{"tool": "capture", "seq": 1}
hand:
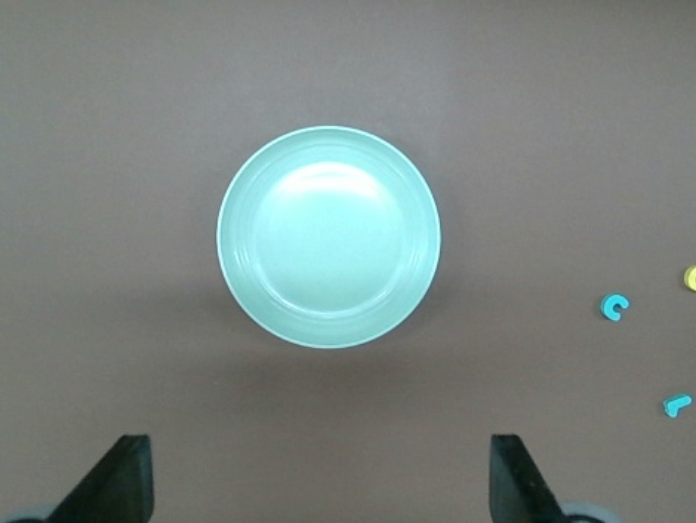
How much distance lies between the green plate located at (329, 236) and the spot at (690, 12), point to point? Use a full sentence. The segment joining the green plate located at (329, 236) and the spot at (690, 12) has a length of 40.3cm.
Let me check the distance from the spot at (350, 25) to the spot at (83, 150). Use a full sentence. A string stretched from the spot at (350, 25) to the spot at (83, 150) would measure 26.6cm.
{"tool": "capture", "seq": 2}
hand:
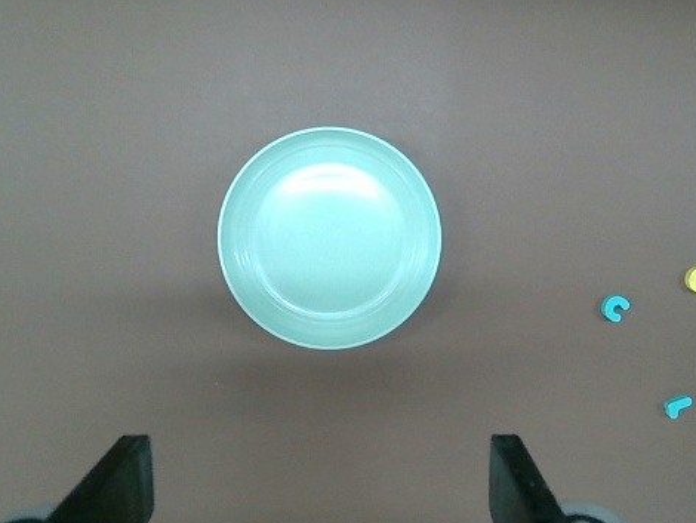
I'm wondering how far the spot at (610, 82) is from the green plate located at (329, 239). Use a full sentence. The green plate located at (329, 239) and the spot at (610, 82) sit about 30.4cm from each other.
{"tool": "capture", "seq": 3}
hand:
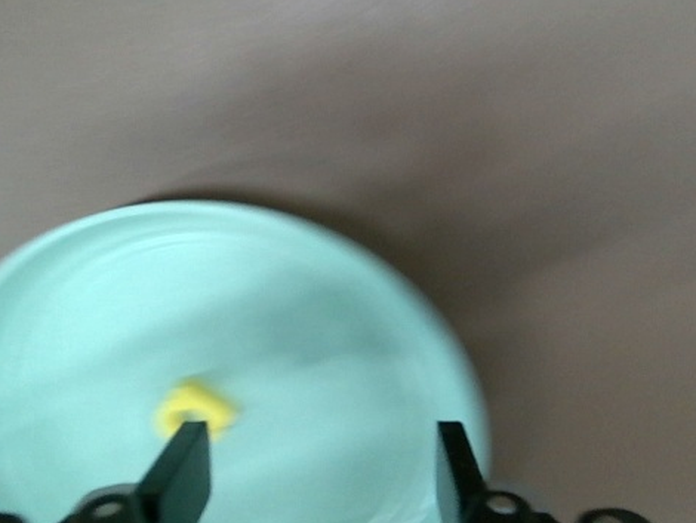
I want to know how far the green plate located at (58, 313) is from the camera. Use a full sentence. Seen from the camera, the green plate located at (58, 313) lies at a depth of 20.5cm.
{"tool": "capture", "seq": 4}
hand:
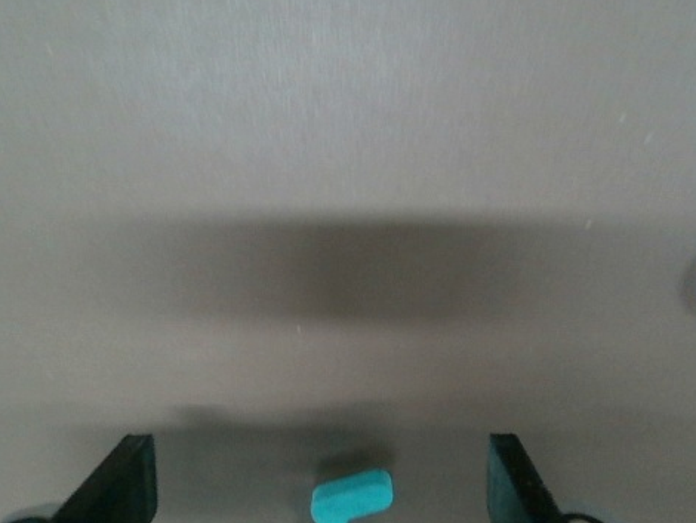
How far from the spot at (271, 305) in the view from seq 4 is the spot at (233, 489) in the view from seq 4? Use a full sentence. As the crow flies, the spot at (233, 489) in the view from seq 4 to the spot at (271, 305) in the view from seq 4 is 6.1cm.
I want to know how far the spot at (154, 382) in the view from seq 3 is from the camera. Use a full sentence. Relative to the camera, the spot at (154, 382) in the view from seq 3 sits at a depth of 21.9cm.
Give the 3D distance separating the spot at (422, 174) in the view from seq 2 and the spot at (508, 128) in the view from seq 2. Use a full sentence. Going straight from the spot at (422, 174) in the view from seq 2 to the spot at (508, 128) in the view from seq 2 covers 9.2cm.
